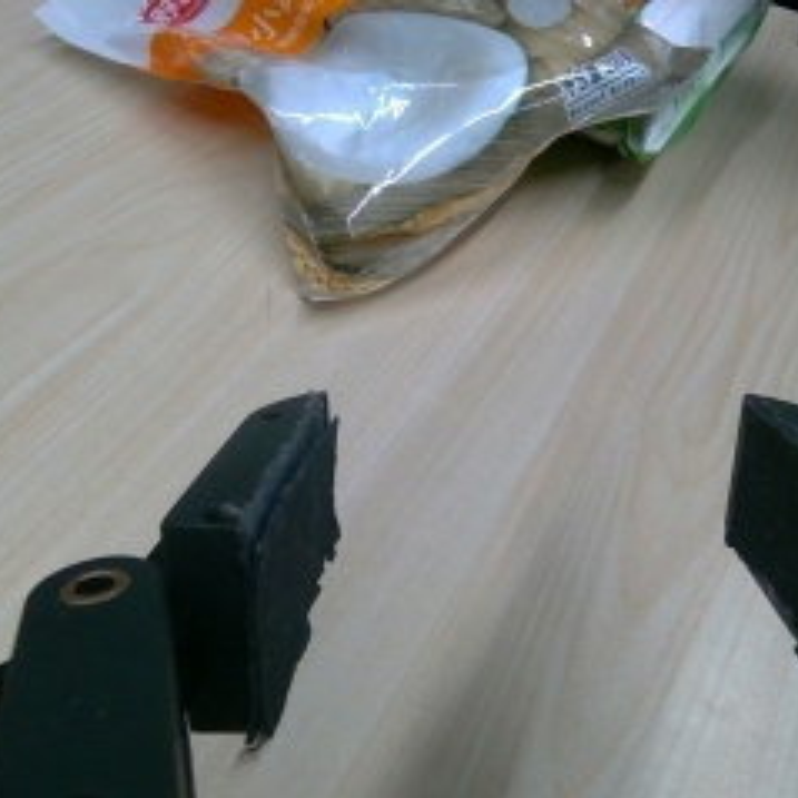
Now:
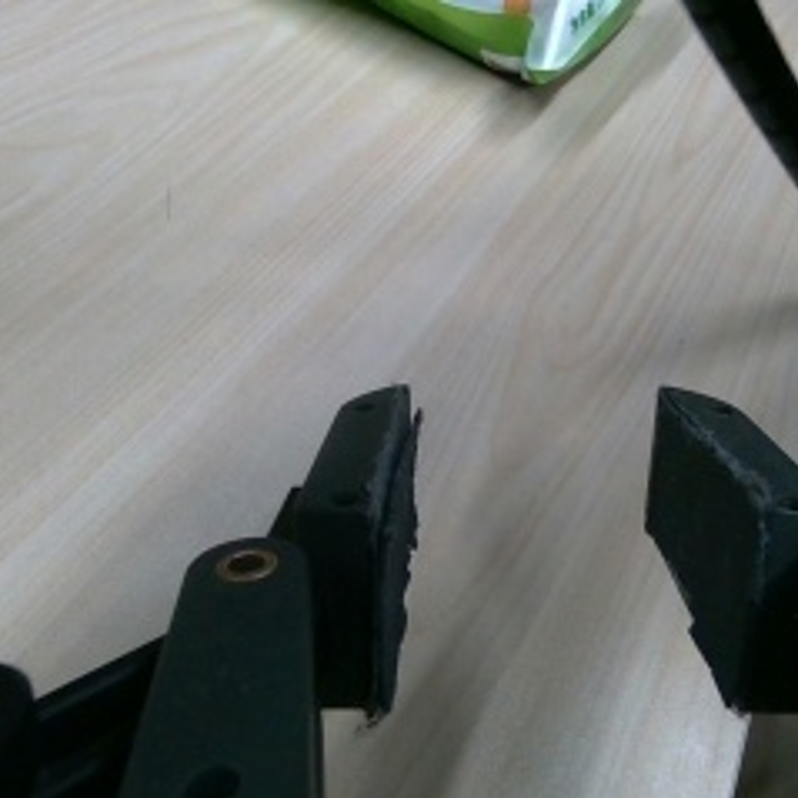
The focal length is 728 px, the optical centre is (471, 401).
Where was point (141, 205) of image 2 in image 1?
[244, 306]
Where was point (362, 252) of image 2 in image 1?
[469, 352]
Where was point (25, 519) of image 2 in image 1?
hidden
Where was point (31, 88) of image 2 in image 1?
[128, 182]
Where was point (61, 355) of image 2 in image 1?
[175, 479]
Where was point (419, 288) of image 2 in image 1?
[531, 392]
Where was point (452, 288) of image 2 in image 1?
[565, 391]
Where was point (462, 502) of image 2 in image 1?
[597, 641]
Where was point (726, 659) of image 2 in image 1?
on the gripper
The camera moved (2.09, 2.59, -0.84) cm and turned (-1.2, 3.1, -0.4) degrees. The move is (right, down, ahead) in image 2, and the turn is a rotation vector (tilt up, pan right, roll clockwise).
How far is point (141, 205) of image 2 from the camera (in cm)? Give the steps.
Match in image 1: (244, 306)
Lens distortion: small
Corrected for the turn = (244, 306) rotated by (1.2, -3.1, 0.4) degrees = (200, 287)
Parallax in y = 287 - 205 = 82 px
Pixels from centre = 287 - 401 = -114 px
Depth = (focal length × move down - pixels from centre × move ahead) / parallax = (728 × 2.59 - (-114) × (-0.84)) / 82 = (1885.52 - 95.76) / 82 = 1789.76 / 82 = 21.8 cm
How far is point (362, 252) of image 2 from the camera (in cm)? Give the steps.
Match in image 1: (469, 352)
Lens distortion: small
Corrected for the turn = (469, 352) rotated by (1.2, -3.1, 0.4) degrees = (430, 336)
Parallax in y = 336 - 252 = 84 px
Pixels from centre = 336 - 401 = -65 px
Depth = (focal length × move down - pixels from centre × move ahead) / parallax = (728 × 2.59 - (-65) × (-0.84)) / 84 = (1885.52 - 54.6) / 84 = 1830.92 / 84 = 21.8 cm
